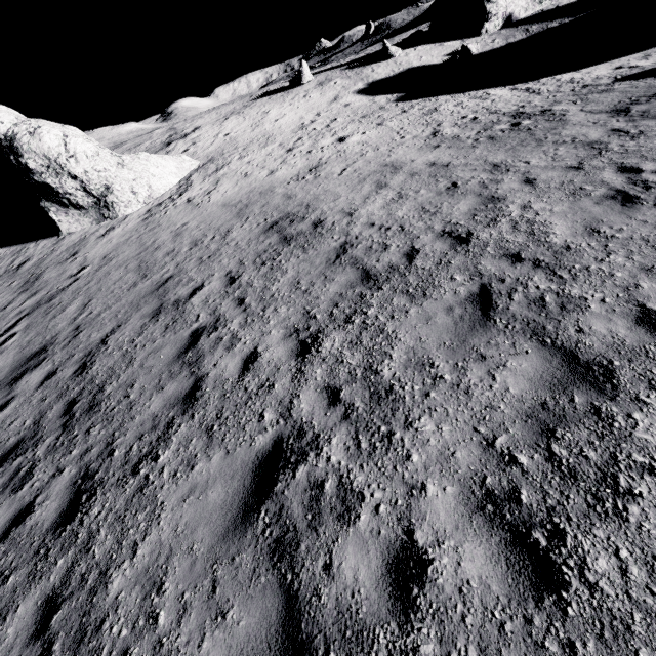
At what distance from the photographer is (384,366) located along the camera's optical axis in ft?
16.0

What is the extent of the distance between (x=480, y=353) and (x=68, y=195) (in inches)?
819

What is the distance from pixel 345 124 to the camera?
21.6 meters

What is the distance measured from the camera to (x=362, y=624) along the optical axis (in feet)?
8.94

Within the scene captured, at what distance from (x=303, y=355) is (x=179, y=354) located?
3.02 metres

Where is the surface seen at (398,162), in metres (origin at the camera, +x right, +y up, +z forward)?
(2.82, 6.66, 13.19)

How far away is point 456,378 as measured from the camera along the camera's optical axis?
4.31m

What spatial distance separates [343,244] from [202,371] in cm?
475

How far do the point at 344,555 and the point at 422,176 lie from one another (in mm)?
11109

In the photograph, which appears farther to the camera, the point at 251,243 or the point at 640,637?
the point at 251,243

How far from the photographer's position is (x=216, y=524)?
12.6 feet

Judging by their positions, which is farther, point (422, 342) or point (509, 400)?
point (422, 342)

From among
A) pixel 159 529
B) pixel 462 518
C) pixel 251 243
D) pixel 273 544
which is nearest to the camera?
pixel 462 518

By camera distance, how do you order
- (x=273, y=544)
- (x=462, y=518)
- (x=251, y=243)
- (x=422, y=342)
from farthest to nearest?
(x=251, y=243) > (x=422, y=342) > (x=273, y=544) > (x=462, y=518)

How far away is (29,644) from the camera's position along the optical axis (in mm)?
3547

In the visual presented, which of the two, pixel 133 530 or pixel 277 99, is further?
pixel 277 99

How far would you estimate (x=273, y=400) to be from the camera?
16.6 feet

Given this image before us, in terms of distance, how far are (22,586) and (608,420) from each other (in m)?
7.07

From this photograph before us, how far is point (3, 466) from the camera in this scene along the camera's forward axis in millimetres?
6059

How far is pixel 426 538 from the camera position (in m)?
3.04

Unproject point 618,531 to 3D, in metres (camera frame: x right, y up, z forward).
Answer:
(2.34, -1.64, 2.64)

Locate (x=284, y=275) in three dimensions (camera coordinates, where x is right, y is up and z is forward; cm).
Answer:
(-110, 133, 827)

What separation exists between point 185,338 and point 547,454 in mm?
6858
